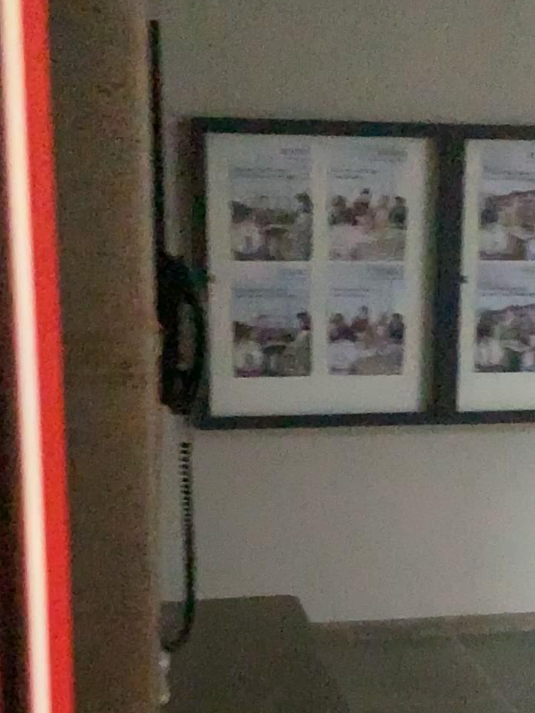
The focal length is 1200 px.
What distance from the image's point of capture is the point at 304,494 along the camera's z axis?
4.62 metres

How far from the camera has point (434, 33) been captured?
4468mm

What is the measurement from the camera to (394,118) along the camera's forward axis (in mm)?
4493

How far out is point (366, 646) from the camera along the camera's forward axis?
459 cm

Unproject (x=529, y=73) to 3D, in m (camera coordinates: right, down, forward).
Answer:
(0.98, -1.06, 4.53)

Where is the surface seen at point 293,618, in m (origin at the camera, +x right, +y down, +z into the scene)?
(0.08, 0.82, 3.71)

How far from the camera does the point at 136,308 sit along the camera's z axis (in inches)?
43.0

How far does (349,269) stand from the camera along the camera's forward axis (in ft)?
14.9

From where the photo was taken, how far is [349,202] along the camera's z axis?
4502 millimetres

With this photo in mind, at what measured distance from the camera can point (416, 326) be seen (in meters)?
4.59

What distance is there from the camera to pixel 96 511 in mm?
1079

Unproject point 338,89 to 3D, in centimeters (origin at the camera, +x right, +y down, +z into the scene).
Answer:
(26, -97, 446)

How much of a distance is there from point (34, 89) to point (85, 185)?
394 millimetres

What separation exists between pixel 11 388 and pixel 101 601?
0.53 m
